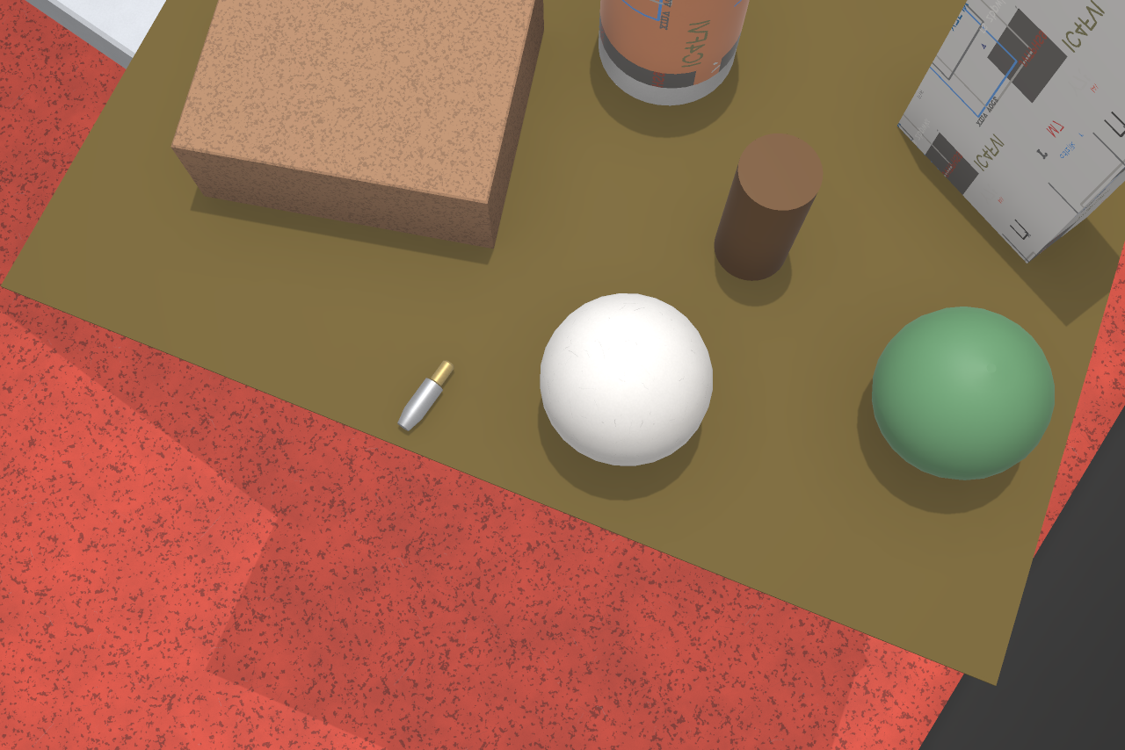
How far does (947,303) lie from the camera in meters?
0.50

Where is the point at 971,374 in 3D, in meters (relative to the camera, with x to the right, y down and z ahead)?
(0.146, 0.000, 0.419)

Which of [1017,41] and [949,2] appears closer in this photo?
[1017,41]

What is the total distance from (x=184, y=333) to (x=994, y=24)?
1.122 feet

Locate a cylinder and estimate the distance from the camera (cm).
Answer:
[766, 205], 43.2 cm

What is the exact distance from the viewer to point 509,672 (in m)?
1.22

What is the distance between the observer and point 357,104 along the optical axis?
1.545 feet

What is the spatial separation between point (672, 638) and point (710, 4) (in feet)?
2.92

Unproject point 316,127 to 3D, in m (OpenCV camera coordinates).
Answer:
(-0.098, -0.099, 0.468)

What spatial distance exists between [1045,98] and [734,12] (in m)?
0.12

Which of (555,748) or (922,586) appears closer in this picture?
(922,586)

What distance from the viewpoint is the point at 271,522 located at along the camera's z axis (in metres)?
1.27

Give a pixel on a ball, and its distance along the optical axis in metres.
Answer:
[626,379], 0.418 metres

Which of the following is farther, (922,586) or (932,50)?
(932,50)

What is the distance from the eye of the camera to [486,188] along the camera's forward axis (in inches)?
18.12

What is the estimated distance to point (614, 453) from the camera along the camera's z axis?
43.4 centimetres

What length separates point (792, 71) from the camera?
1.734ft

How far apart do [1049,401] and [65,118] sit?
129.1cm

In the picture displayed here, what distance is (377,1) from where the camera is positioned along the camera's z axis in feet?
1.59
